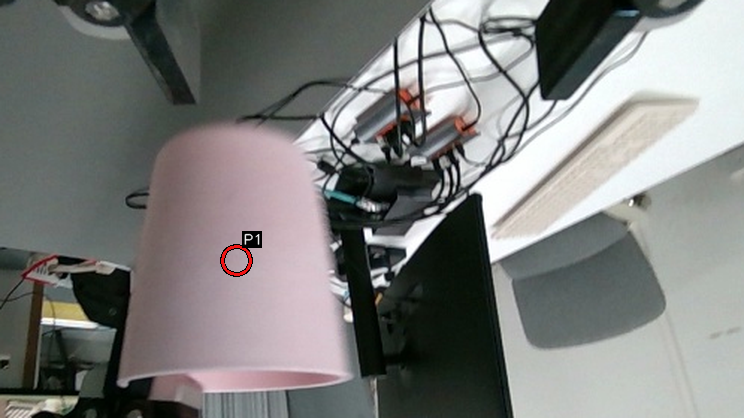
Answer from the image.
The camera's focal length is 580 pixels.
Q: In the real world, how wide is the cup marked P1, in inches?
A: It measures about 3.0 inches.
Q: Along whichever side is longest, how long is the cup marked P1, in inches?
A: I'd put the cup marked P1 at 4.8 inches.
